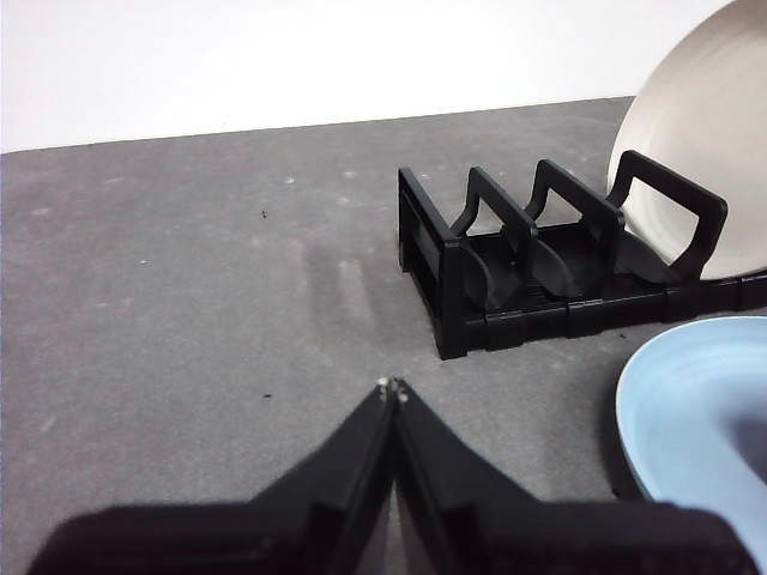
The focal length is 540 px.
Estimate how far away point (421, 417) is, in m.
0.108
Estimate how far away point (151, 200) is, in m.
0.539
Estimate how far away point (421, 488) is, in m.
0.085
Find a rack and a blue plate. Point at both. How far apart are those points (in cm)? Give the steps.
Rack: pixel (512, 286), depth ≈ 32.7 cm
Blue plate: pixel (690, 401), depth ≈ 28.7 cm
Gap across the image ≈ 10.4 cm
Depth gap = 32.7 - 28.7 = 4.0 cm
Straight-line distance = sqrt(gap across the image^2 + depth gap^2) = sqrt(10.4^2 + 4.0^2) = 11.1 cm
